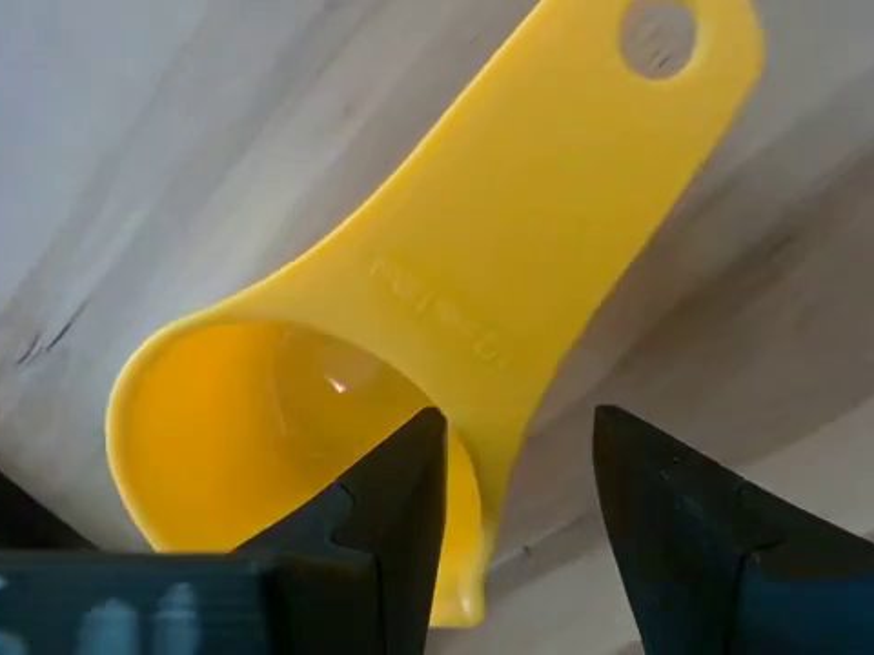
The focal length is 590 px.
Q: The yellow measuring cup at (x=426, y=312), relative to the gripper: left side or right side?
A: left
